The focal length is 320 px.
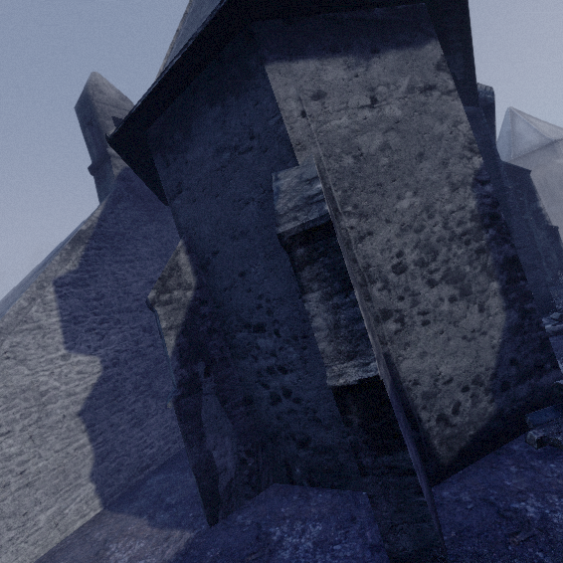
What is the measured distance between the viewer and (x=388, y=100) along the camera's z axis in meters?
5.22

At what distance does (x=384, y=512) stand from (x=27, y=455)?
716 centimetres

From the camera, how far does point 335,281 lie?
3.76 meters

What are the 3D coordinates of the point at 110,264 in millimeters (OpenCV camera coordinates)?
(-5021, -507, 9331)

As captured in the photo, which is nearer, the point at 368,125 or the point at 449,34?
the point at 368,125

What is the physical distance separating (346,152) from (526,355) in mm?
4438

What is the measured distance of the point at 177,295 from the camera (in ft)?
19.2

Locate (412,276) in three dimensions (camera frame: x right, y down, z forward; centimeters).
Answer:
(202, -8, 494)

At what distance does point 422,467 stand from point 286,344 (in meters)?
2.56

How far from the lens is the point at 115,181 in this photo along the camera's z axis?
1046 cm

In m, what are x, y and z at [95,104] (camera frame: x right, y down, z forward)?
(-6.28, -5.96, 10.77)

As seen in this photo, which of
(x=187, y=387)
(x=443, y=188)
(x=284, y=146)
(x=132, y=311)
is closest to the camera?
(x=284, y=146)

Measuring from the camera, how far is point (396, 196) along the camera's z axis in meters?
5.05

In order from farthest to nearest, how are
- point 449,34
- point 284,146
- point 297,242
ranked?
point 449,34 → point 284,146 → point 297,242

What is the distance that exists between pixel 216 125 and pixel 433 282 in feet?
14.5

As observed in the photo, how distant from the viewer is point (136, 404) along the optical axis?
342 inches

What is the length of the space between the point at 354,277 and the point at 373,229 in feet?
3.29

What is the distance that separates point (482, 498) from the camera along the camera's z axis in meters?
4.13

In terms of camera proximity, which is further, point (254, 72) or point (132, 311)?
point (132, 311)

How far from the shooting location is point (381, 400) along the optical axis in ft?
11.5

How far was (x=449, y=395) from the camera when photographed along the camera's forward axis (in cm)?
485

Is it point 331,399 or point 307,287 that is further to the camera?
point 331,399

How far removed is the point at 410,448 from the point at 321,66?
5.53 metres
